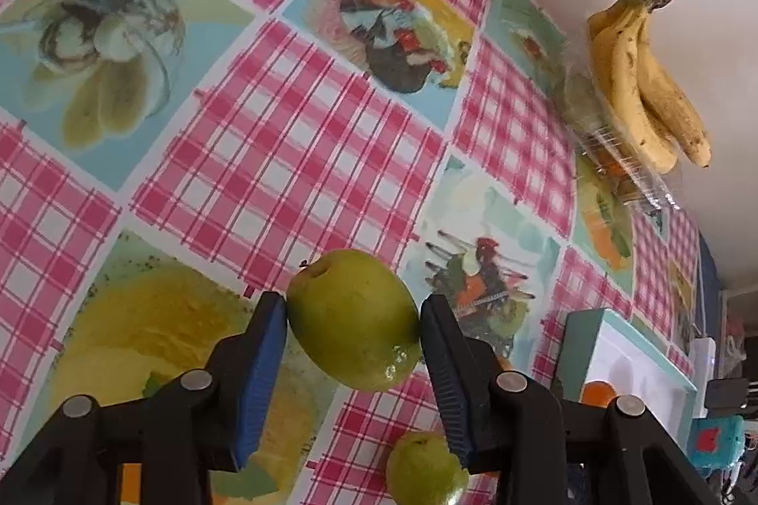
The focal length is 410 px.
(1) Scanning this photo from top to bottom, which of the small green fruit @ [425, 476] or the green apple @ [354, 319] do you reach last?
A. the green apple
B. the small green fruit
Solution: B
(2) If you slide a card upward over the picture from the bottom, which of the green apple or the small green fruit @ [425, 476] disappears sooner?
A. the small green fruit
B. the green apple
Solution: A
